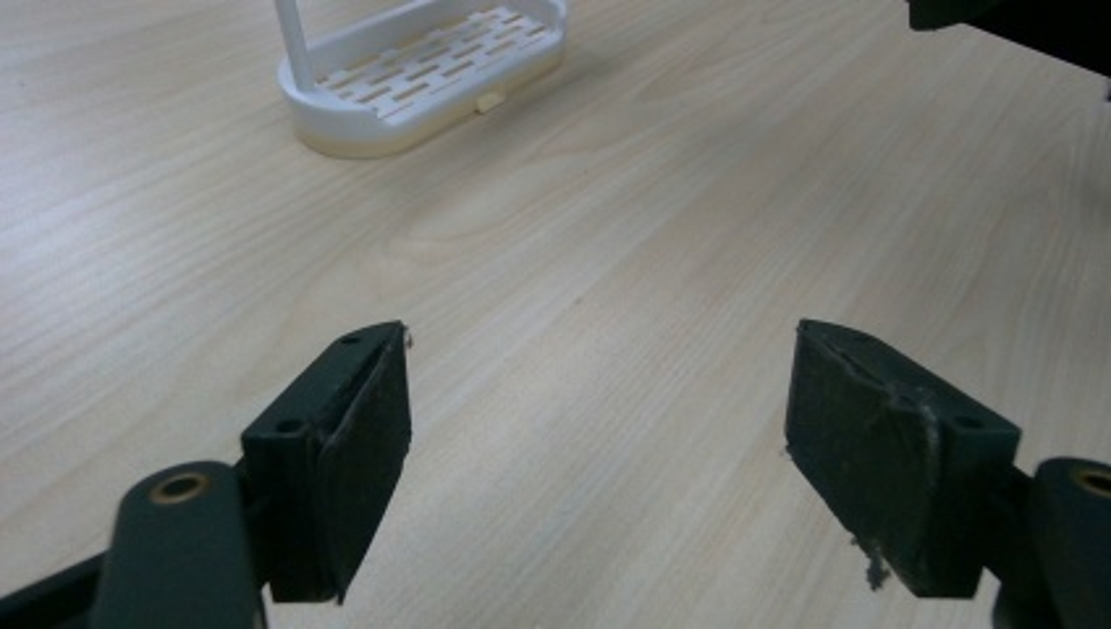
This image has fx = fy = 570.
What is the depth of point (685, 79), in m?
0.325
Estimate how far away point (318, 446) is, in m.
0.065
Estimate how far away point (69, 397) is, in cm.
17.1
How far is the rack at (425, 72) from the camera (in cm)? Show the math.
Actual span ≈ 12.2 cm
Edges: (279, 78), (530, 78)
Span in the image = 530 - 279 = 251 px
Distance = focal length · actual span / span in the image = 570 · 12.2 / 251 = 27.7 cm
